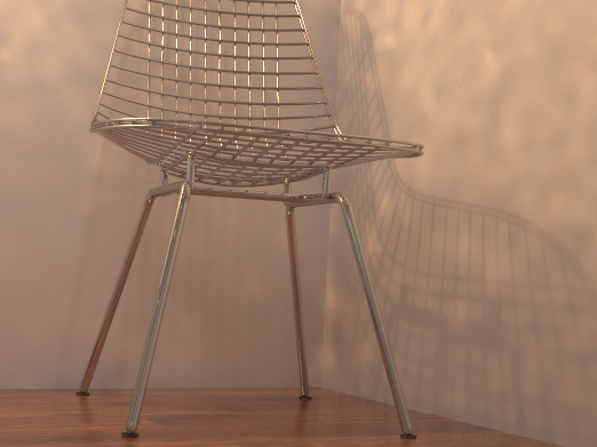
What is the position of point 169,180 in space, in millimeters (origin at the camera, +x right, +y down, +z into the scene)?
(-263, -88, 2049)

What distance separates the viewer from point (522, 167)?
1752mm

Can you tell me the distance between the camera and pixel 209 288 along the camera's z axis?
6.86 feet

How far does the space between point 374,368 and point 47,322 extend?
665mm

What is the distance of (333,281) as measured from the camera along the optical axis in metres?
2.22

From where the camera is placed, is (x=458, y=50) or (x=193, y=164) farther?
(x=458, y=50)

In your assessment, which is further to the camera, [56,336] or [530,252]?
[56,336]

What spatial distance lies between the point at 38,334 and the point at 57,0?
2.12 feet

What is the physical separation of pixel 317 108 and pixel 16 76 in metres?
0.67

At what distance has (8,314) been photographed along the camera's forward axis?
73.7 inches

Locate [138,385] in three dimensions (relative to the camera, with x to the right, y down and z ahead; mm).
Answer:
(-235, 239, 1462)

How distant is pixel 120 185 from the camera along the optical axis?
1.99 metres

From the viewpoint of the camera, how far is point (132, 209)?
2007 mm

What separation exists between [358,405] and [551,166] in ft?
1.96

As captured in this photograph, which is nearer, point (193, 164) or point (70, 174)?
point (193, 164)

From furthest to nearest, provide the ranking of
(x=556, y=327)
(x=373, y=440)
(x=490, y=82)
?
(x=490, y=82), (x=556, y=327), (x=373, y=440)

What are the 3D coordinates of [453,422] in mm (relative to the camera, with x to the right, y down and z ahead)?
(274, 355, 1812)

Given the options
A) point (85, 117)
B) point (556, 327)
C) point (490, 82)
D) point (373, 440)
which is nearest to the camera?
point (373, 440)

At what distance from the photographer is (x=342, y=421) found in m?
1.74

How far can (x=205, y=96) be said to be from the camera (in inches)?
77.2

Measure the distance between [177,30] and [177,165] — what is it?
34cm

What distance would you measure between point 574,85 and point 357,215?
0.62 meters

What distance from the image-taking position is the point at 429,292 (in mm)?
1936
